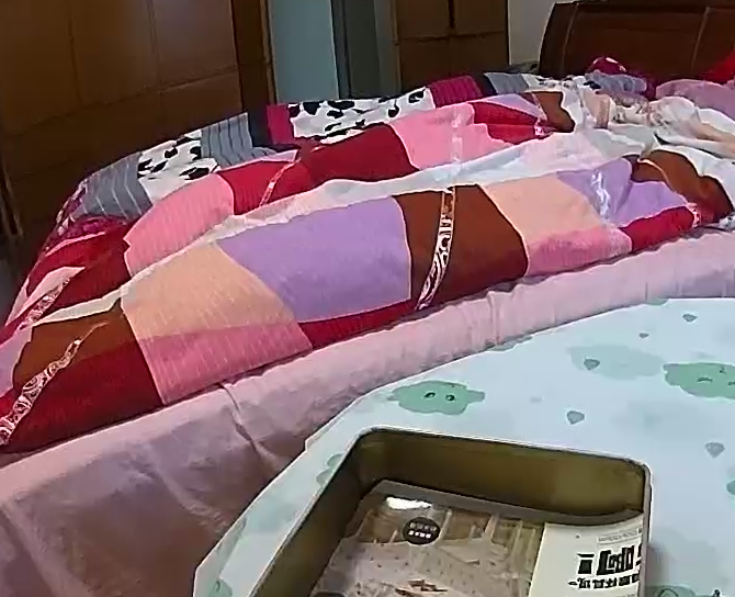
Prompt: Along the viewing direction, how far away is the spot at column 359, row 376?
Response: 87.1 cm

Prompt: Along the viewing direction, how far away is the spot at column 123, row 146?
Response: 308.5 cm

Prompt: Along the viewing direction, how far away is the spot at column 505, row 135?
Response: 135.9 cm

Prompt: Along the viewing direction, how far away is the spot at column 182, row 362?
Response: 84.4 cm

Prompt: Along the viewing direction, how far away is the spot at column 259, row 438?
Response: 82.6 cm

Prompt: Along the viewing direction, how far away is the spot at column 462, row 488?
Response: 34.6 cm

